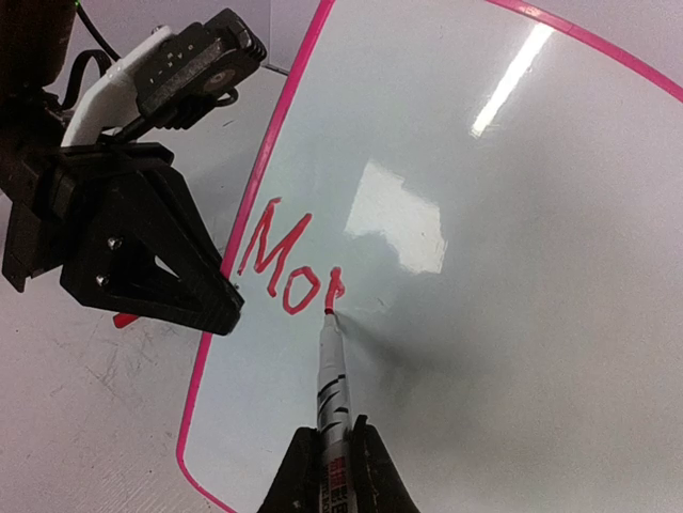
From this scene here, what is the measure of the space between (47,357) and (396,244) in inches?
13.08

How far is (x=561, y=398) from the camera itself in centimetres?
11.7

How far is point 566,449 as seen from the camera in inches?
4.71

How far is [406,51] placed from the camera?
12.0 cm

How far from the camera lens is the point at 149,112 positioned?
0.417 feet

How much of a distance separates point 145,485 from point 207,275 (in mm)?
195

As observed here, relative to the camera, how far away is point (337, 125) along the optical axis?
134 millimetres

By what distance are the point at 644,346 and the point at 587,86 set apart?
0.318 ft

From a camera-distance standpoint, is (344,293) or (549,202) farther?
(344,293)

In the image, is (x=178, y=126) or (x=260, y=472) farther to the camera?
(x=260, y=472)

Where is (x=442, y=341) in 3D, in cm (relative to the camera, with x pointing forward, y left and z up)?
(13.2, -4.1, -3.1)

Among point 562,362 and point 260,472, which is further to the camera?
point 260,472

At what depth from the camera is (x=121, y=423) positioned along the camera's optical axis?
0.242 metres

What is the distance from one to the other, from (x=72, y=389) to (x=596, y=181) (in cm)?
37.7

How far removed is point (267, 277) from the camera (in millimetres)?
154

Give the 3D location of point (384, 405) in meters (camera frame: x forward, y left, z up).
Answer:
(0.144, -0.021, -0.062)

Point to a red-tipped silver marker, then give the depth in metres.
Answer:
(332, 374), 0.111 metres

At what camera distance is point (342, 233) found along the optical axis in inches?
5.51
